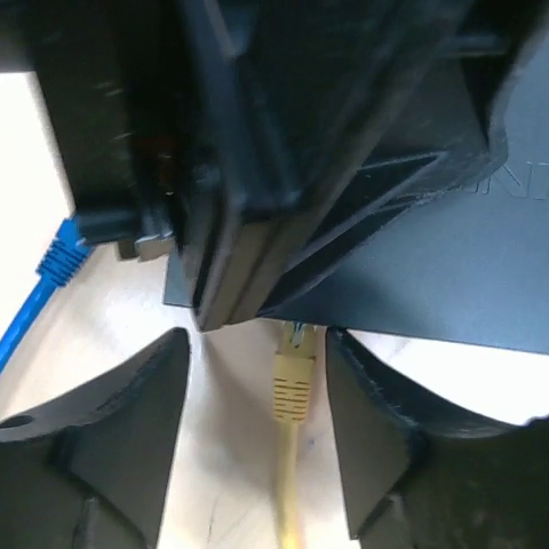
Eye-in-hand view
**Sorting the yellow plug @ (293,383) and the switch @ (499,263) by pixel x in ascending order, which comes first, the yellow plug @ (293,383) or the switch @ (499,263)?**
the yellow plug

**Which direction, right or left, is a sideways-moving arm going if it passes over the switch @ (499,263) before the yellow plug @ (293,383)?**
left

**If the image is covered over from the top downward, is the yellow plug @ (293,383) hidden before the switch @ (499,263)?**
no

